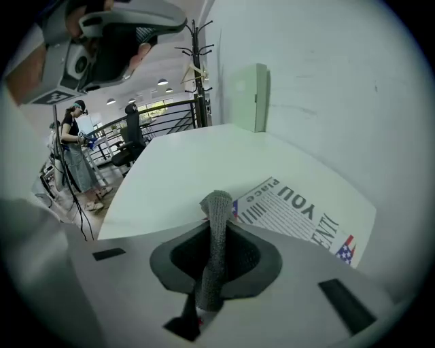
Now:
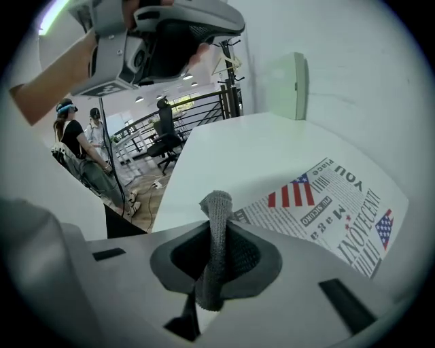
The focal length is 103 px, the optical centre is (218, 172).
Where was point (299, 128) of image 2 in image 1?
[258, 141]
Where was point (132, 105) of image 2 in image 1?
[102, 107]
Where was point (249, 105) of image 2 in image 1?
[217, 116]
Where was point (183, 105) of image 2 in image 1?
[156, 110]
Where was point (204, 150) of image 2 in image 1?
[152, 166]
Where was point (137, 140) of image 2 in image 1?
[103, 146]
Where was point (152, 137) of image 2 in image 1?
[118, 144]
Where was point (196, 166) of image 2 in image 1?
[138, 185]
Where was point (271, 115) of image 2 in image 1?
[232, 127]
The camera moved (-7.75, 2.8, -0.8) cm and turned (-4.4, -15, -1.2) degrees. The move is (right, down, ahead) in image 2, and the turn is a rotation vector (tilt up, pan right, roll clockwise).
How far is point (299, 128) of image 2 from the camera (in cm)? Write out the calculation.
Match in image 1: (258, 141)
Lens distortion: too large to triangulate
Depth ≈ 33.0 cm
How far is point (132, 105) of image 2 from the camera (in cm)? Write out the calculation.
Match in image 1: (102, 107)
Lens distortion: too large to triangulate
Depth ≈ 316.2 cm
